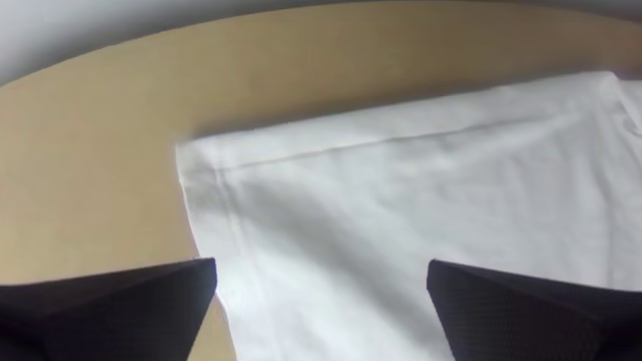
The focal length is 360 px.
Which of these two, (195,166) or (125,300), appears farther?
(195,166)

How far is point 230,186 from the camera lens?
0.686ft

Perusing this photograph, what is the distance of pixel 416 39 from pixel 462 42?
0.142 ft

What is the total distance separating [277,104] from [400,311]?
0.492ft

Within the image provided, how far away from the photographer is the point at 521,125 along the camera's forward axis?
9.80 inches

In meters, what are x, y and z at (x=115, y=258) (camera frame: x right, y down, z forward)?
(-0.122, 0.047, 0.187)

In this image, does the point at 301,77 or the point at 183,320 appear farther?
the point at 301,77

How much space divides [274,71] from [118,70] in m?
0.12

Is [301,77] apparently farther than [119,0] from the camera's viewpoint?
No

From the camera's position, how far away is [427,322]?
0.638ft

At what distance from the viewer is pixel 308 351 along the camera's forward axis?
0.600ft

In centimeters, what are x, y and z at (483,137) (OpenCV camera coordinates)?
(11.7, -3.1, 24.0)

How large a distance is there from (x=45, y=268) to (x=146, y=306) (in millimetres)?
179

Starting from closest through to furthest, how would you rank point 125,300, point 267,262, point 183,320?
point 125,300
point 183,320
point 267,262

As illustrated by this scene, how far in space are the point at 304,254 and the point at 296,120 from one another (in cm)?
8.5

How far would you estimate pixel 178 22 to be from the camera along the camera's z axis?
14.23 inches

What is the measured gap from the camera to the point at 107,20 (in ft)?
1.05

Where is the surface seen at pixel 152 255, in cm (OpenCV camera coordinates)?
(-9.8, 4.4, 19.0)

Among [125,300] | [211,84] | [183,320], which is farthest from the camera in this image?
[211,84]

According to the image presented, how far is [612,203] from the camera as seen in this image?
0.24 m

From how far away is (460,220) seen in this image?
0.714 ft

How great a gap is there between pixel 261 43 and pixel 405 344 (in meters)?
0.22

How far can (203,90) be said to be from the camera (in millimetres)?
228
